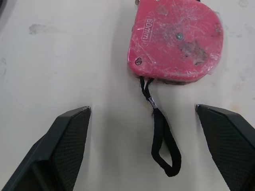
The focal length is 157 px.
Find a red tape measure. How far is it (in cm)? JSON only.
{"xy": [175, 40], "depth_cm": 10.1}
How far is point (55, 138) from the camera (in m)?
0.061
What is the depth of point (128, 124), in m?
0.105
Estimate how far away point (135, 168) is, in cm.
9.8
